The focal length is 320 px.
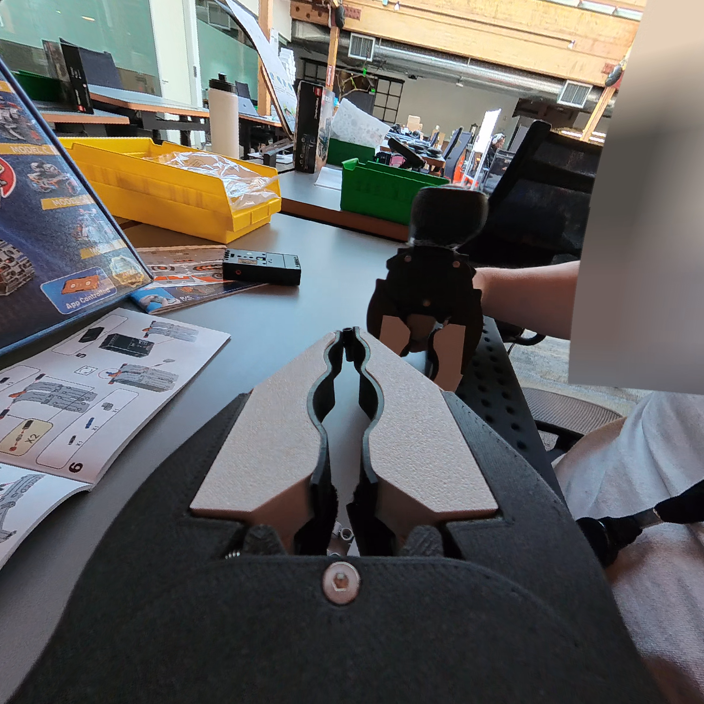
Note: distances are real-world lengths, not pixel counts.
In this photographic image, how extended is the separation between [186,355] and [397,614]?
1.004ft

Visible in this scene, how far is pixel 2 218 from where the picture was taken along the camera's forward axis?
0.240 metres

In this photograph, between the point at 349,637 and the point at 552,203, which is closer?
the point at 349,637

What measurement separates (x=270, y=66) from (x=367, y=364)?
152.1cm

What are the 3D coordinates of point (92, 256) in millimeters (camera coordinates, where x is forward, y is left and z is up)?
(290, 234, 86)

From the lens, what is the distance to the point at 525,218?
0.936m

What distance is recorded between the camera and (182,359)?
29.6 cm

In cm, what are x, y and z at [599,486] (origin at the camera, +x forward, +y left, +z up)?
(26.0, -20.5, -11.2)

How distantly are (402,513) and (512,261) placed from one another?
1.183 metres

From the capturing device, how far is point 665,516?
20.2 centimetres

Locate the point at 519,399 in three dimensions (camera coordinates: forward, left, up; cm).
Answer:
(31.0, -16.4, -4.7)

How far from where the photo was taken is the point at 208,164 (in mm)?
625

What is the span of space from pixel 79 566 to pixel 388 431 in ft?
0.623

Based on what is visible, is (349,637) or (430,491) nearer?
(349,637)

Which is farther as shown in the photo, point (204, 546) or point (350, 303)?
point (350, 303)

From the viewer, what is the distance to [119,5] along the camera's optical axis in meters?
4.213

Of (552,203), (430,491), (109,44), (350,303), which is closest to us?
(430,491)

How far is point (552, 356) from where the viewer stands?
2.026 metres

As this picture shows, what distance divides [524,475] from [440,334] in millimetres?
201

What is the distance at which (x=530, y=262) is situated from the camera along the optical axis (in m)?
1.076

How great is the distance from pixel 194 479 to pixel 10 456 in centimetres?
21.6

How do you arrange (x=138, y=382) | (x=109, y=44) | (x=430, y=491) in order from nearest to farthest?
(x=430, y=491)
(x=138, y=382)
(x=109, y=44)

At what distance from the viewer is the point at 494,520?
0.062 metres
